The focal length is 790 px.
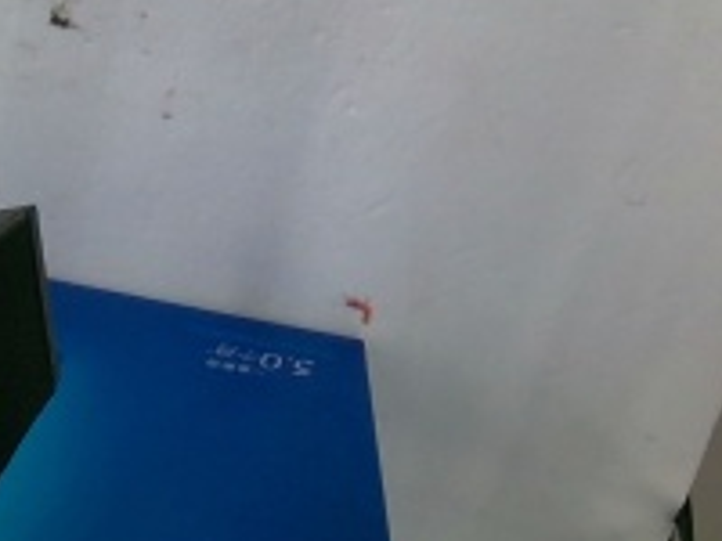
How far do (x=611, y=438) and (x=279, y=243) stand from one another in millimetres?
149

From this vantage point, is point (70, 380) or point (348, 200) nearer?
point (70, 380)

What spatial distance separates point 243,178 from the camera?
257mm

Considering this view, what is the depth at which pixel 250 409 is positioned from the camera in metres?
0.224

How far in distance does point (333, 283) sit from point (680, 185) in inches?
4.87

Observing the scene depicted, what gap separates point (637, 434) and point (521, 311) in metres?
0.072

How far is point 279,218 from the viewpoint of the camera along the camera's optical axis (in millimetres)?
264

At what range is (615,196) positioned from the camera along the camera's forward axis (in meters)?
0.269

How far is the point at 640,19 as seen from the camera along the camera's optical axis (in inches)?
9.74

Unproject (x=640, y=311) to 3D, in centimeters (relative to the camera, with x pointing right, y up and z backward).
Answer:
(10.1, -1.5, -28.6)

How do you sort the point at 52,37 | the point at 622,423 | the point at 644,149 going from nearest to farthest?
the point at 52,37 < the point at 644,149 < the point at 622,423

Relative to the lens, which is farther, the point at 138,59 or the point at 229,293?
the point at 229,293

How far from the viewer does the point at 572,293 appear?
0.282m

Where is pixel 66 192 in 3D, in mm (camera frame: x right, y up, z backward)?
(-97, 26, -255)

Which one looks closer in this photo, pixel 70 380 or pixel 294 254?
pixel 70 380

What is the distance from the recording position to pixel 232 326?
26.7 centimetres

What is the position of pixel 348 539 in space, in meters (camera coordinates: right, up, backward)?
(-0.003, -0.062, -0.185)

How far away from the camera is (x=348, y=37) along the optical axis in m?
0.243

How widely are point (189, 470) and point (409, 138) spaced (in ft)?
0.413

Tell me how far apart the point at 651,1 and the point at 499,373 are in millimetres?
138

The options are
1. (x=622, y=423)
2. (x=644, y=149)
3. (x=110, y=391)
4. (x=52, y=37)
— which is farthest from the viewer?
(x=622, y=423)

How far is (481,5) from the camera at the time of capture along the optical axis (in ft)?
0.795

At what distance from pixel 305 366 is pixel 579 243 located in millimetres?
104
